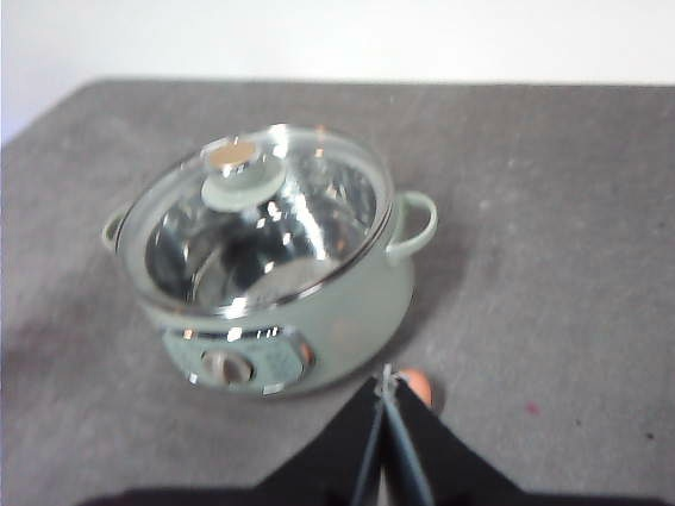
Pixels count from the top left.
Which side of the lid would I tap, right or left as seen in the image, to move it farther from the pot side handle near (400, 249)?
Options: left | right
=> right
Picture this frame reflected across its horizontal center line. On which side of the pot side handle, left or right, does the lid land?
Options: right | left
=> left
